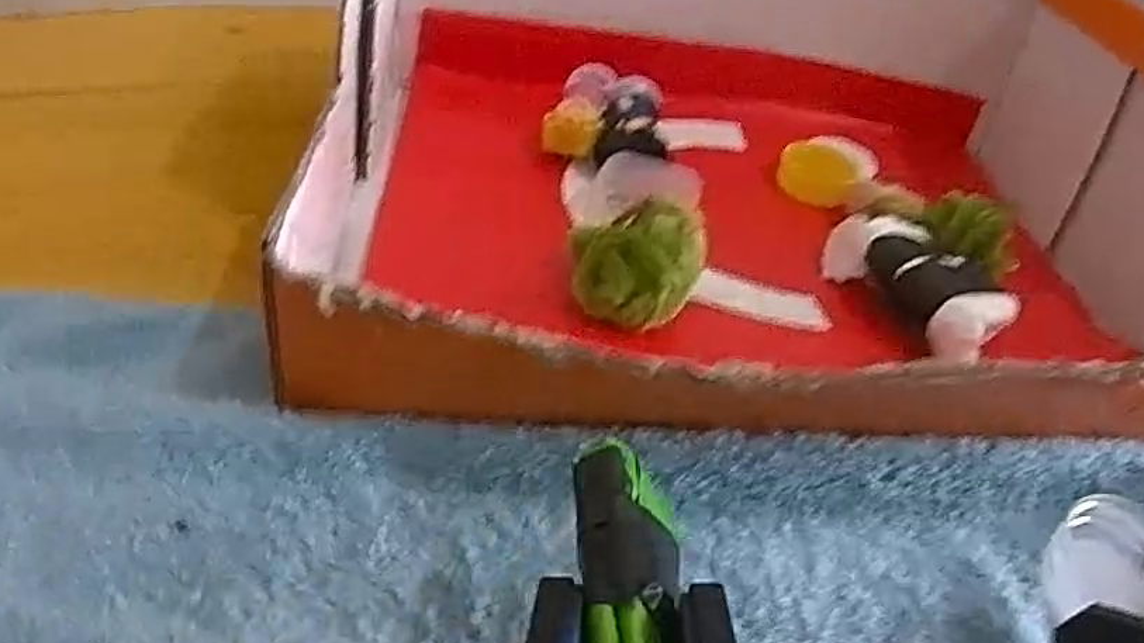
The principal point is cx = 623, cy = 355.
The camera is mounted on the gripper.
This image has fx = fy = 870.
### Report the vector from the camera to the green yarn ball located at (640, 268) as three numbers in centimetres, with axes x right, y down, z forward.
(0.3, -3.1, 21.6)

